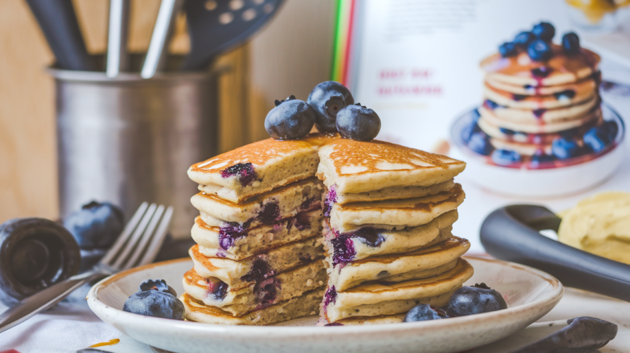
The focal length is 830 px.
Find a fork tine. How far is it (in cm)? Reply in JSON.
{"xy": [135, 237], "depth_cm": 40.3}
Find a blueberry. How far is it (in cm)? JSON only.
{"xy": [474, 301], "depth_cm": 29.8}
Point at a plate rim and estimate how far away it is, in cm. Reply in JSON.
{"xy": [309, 331], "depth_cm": 25.3}
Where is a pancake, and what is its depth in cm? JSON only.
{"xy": [258, 166], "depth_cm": 30.9}
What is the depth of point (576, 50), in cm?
45.4
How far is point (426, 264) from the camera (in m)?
0.302
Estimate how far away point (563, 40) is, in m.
0.459
